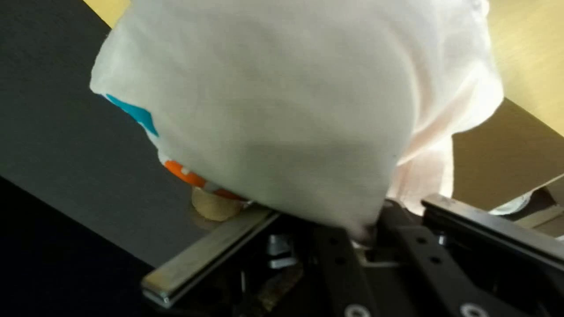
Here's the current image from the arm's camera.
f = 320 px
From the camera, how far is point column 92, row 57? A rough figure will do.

Point column 92, row 57 sits about 129 cm away.

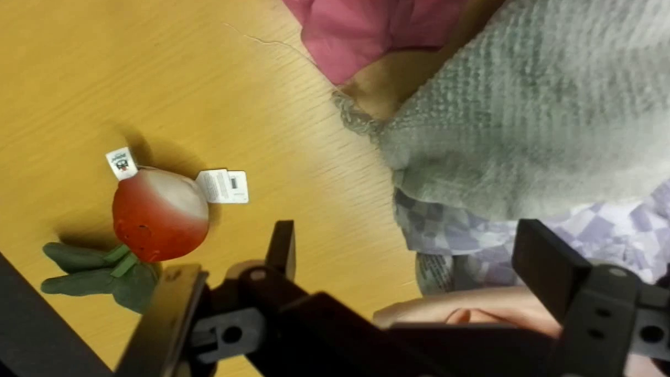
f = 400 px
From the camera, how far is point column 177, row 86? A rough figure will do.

Point column 177, row 86 sits about 35 cm away.

